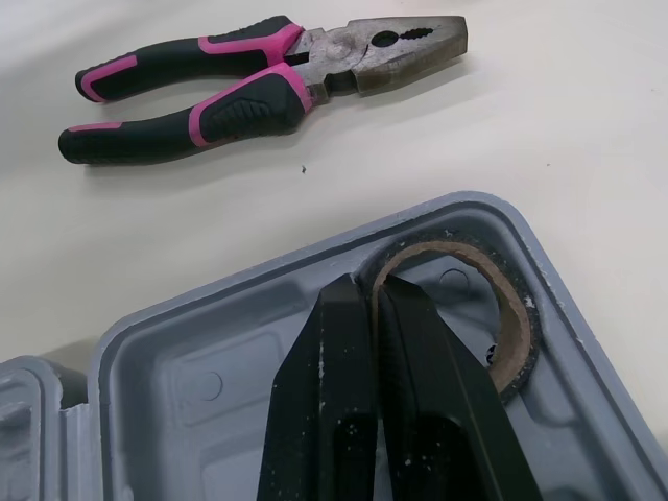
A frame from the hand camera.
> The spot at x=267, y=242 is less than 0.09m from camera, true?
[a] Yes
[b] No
b
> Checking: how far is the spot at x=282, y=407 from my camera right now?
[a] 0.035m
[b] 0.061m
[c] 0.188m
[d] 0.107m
b
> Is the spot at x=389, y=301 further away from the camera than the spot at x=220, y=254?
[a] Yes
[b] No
b
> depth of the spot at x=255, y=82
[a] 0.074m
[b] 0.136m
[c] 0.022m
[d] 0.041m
b
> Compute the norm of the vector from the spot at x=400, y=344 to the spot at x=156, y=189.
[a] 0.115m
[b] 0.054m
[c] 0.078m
a
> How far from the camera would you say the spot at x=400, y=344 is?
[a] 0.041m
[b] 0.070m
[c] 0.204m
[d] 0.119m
b
